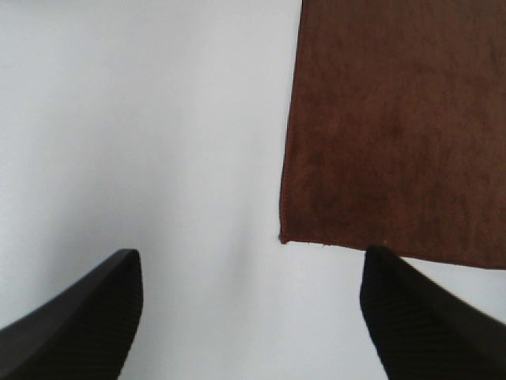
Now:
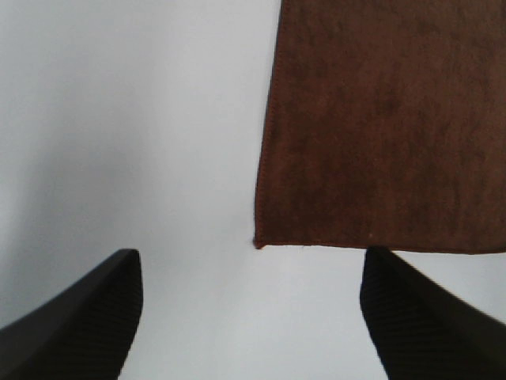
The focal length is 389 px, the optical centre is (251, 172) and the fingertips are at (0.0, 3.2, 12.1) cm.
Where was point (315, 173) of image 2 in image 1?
[331, 183]
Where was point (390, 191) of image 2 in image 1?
[400, 203]
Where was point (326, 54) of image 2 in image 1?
[336, 87]
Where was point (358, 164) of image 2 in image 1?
[369, 177]
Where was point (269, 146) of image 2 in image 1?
[290, 157]
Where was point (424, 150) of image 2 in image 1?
[430, 169]
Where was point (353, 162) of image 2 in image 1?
[364, 176]
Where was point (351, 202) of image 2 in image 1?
[365, 210]
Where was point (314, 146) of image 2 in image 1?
[329, 159]
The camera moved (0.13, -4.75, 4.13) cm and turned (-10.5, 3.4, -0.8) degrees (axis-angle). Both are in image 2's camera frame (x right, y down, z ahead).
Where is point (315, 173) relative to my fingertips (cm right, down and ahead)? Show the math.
In image 1: (331, 183)
Lens distortion: small
Corrected for the turn = (331, 183) rotated by (10.5, -3.4, 0.8) degrees = (308, 112)
Disparity in y = 112 - 173 = -61 px
Pixels from centre = 112 - 172 = -60 px
Depth = (focal length · move down - pixels from centre · move ahead) / disparity = (389 · (-4.75) - (-60) · 4.13) / (-61) = (-1847.75 - (-247.8)) / (-61) = -1599.95 / (-61) = 26.2 cm
Right of the camera = (x - centre x) · depth / focal length = (315 - 251) · 26.2 / 389 = 4.3 cm
Down from the camera = (y - centre y) · depth / focal length = (173 - 172) · 26.2 / 389 = 0.1 cm
Offset = (right, down, depth) - fingertips = (4.3, 0.1, 26.2) - (0.0, 3.2, 12.1) = (4.3, -3.1, 14.1) cm
Between the fingers? no
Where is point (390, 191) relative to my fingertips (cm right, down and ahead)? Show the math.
In image 1: (400, 203)
Lens distortion: small
Corrected for the turn = (400, 203) rotated by (10.5, -3.4, 0.8) degrees = (374, 133)
Disparity in y = 133 - 191 = -58 px
Pixels from centre = 133 - 172 = -39 px
Depth = (focal length · move down - pixels from centre · move ahead) / disparity = (389 · (-4.75) - (-39) · 4.13) / (-58) = (-1847.75 - (-161.07)) / (-58) = -1686.68 / (-58) = 29.1 cm
Right of the camera = (x - centre x) · depth / focal length = (390 - 251) · 29.1 / 389 = 10.4 cm
Down from the camera = (y - centre y) · depth / focal length = (191 - 172) · 29.1 / 389 = 1.4 cm
Offset = (right, down, depth) - fingertips = (10.4, 1.4, 29.1) - (0.0, 3.2, 12.1) = (10.4, -1.8, 17.0) cm
Between the fingers? no
